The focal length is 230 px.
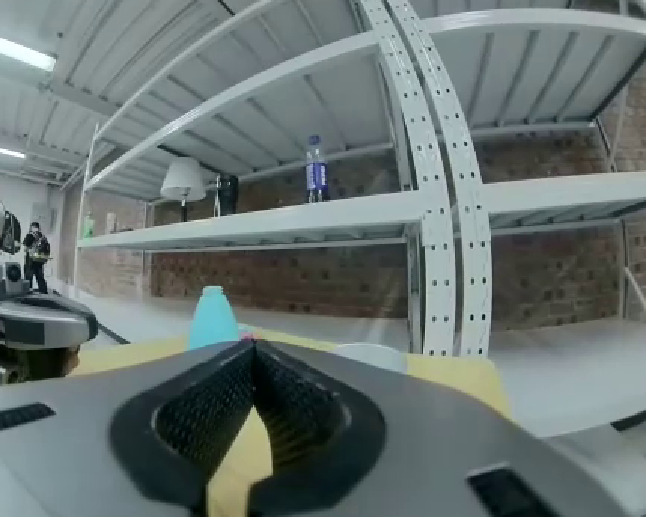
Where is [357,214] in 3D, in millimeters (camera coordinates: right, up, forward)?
(67, 81, 435)

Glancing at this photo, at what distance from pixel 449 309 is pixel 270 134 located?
2.859ft

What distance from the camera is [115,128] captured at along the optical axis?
0.967 m

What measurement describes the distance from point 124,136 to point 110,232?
82.3 centimetres

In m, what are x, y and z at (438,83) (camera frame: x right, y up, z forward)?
(0.258, 0.337, 0.386)

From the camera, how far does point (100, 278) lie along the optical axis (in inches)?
78.68

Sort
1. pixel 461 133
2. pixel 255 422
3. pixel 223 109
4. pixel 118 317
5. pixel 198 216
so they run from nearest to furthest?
pixel 255 422 → pixel 461 133 → pixel 223 109 → pixel 118 317 → pixel 198 216

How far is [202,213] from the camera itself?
1.449 m

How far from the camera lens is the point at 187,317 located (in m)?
1.023

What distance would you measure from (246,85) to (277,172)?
0.659 metres

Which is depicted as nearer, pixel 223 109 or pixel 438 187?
pixel 438 187

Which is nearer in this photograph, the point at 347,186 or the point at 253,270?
the point at 347,186

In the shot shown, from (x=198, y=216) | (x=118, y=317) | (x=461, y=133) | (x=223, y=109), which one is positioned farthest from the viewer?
(x=198, y=216)

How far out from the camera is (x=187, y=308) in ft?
3.942

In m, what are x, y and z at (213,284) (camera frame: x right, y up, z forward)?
(-0.709, -0.184, 1.381)

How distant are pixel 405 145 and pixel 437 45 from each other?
394mm

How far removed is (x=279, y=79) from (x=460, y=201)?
1.730 feet

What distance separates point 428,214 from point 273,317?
34.95 inches

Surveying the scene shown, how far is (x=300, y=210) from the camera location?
47.0 centimetres

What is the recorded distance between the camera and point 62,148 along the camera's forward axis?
79.15 inches

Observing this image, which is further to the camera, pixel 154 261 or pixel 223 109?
pixel 154 261

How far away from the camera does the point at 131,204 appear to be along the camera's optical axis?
68.13 inches

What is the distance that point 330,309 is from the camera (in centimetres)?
113.9
